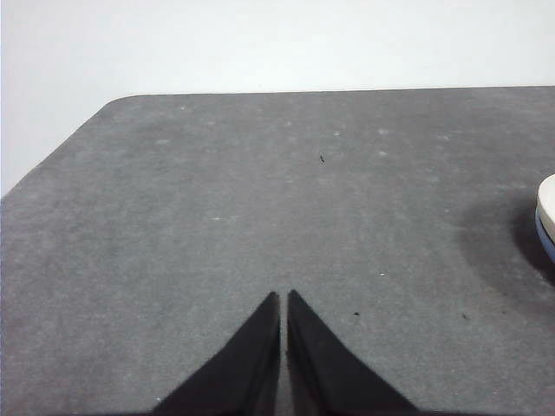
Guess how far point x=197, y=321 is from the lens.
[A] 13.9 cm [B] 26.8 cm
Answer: [B] 26.8 cm
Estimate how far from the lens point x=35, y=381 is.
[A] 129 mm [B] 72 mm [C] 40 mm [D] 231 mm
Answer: [D] 231 mm
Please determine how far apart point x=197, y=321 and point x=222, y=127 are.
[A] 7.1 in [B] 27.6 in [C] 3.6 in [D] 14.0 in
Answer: [D] 14.0 in
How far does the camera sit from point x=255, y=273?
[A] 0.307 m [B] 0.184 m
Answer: [A] 0.307 m
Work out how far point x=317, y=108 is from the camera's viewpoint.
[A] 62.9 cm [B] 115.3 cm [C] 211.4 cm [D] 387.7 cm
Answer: [A] 62.9 cm
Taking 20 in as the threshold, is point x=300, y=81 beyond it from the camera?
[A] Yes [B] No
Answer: [A] Yes
